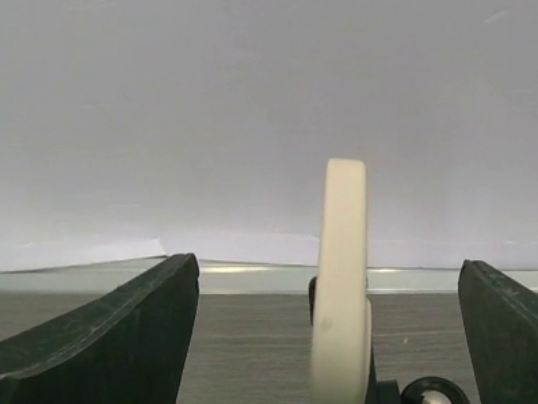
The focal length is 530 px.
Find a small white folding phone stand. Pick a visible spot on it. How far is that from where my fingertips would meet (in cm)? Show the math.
Where the fingertips would meet: at (325, 274), depth: about 14.9 cm
Small white folding phone stand: at (340, 316), depth: about 11.5 cm
Forward = object depth - fingertip depth = 11.5 - 14.9 = -3.4 cm
Right of the fingertips: about 0.4 cm
Down from the fingertips: about 0.5 cm
Straight-line distance = sqrt(forward^2 + right^2 + down^2) = sqrt((-3.4)^2 + 0.4^2 + 0.5^2) = 3.5 cm
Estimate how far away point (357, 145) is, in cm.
40.8
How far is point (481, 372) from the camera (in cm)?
12.8
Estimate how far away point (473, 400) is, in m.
0.371
